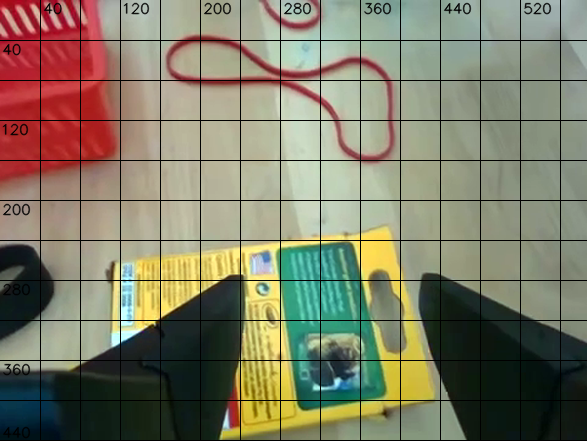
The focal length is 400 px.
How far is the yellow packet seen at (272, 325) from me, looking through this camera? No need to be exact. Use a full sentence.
As far as I can tell, the yellow packet seen at (272, 325) is 16 cm from the camera.
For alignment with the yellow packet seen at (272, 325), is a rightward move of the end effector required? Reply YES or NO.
NO
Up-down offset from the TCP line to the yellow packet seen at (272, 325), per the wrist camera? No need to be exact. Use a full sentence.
To bring the jaws onto the yellow packet seen at (272, 325) vertically in the wrist view, the gripper should travel 4 cm down.
